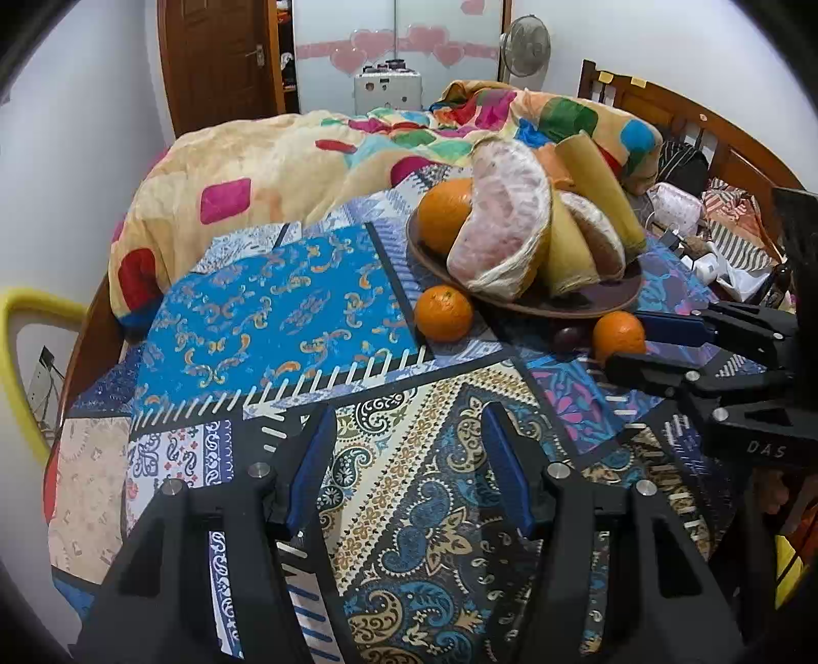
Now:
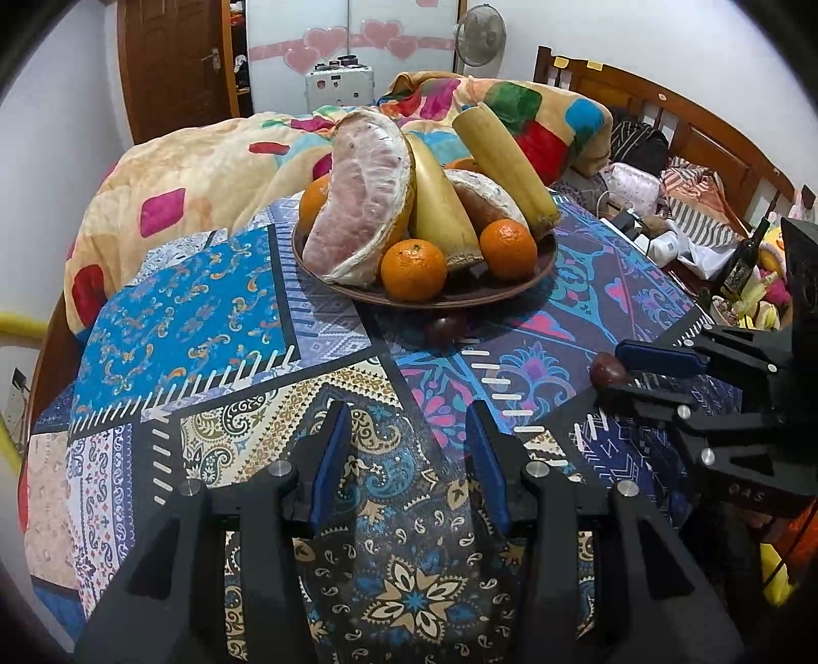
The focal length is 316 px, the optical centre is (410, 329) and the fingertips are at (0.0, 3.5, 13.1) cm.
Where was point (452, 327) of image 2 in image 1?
[574, 337]
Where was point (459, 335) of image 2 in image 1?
[576, 344]
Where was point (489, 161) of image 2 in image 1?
[590, 186]
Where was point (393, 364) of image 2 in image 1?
[525, 367]
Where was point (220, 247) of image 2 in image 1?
[317, 240]
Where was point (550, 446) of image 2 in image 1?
[651, 440]
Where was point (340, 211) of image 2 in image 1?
[488, 222]
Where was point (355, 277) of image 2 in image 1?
[502, 284]
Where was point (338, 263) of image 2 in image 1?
[486, 270]
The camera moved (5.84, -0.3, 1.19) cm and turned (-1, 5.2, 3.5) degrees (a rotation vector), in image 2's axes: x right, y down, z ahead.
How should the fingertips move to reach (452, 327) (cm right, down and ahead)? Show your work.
Match in image 1: (574, 337)
Lens distortion: too large to triangulate
Estimated depth ≈ 16.0 cm
Right of the camera = (x - centre x) * depth / focal length = (452 - 410) * 16.0 / 316 = 2.1 cm
Down from the camera = (y - centre y) * depth / focal length = (327 - 329) * 16.0 / 316 = -0.1 cm
Offset = (right, down, depth) - fingertips = (2.1, -0.1, 16.0) - (0.0, 3.5, 13.1) = (2.1, -3.6, 2.9) cm
Would the fingertips close on that exact spot? no
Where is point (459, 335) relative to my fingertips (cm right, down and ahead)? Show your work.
Match in image 1: (576, 344)
Lens distortion: too large to triangulate
Estimated depth ≈ 16.3 cm
Right of the camera = (x - centre x) * depth / focal length = (459 - 410) * 16.3 / 316 = 2.5 cm
Down from the camera = (y - centre y) * depth / focal length = (335 - 329) * 16.3 / 316 = 0.3 cm
Offset = (right, down, depth) - fingertips = (2.5, 0.3, 16.3) - (0.0, 3.5, 13.1) = (2.5, -3.2, 3.2) cm
Would the fingertips close on that exact spot? no
